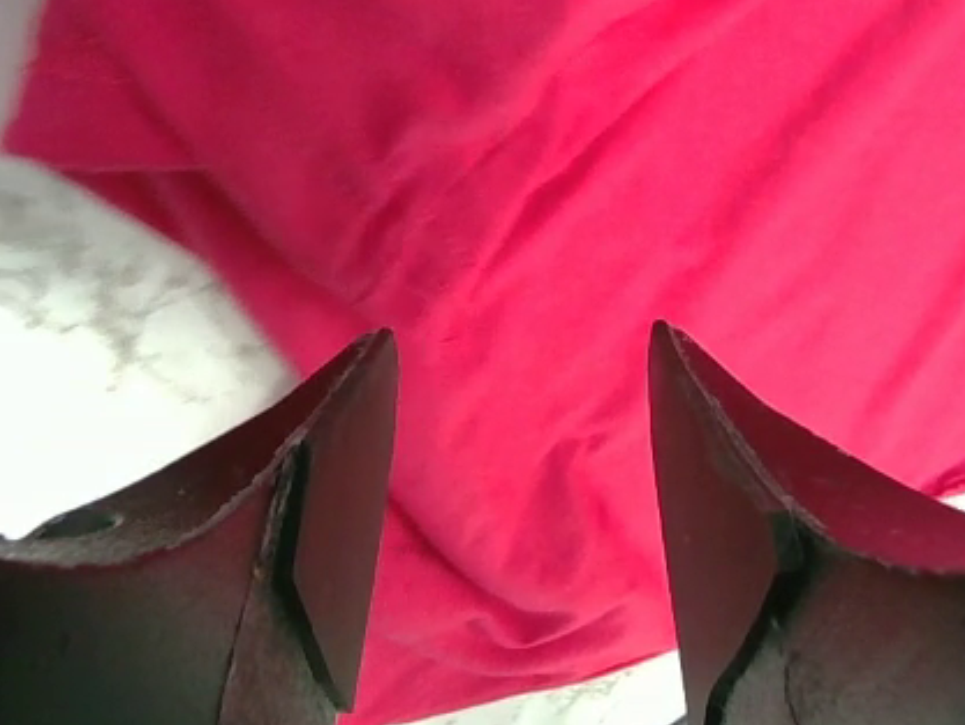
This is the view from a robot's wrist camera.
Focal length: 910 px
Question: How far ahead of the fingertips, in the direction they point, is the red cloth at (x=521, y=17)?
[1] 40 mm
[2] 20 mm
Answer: 1

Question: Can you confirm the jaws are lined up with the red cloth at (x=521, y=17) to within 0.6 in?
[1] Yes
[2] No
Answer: 2

